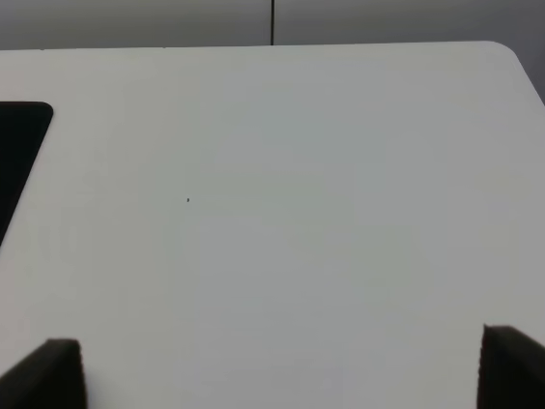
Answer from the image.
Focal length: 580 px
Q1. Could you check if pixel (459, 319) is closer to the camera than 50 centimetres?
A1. yes

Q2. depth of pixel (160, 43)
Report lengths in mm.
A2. roughly 734 millimetres

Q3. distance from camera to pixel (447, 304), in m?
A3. roughly 0.433 metres

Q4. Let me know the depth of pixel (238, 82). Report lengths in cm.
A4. roughly 61.6 centimetres

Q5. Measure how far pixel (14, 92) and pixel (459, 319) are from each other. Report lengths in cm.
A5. roughly 48.5 centimetres

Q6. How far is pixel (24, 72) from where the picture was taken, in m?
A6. roughly 0.630 metres

